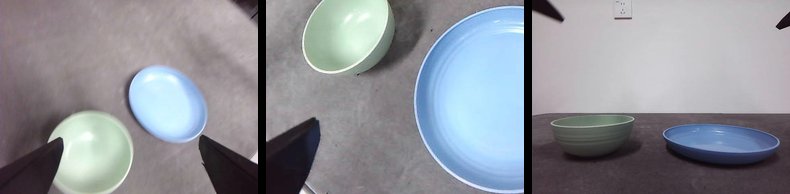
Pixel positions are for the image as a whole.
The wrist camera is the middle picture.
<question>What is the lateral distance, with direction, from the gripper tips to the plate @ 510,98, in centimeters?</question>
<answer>8.4 cm to the right</answer>
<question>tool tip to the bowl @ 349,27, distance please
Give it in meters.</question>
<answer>0.374 m</answer>
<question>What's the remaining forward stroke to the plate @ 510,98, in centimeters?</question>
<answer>19.5 cm</answer>
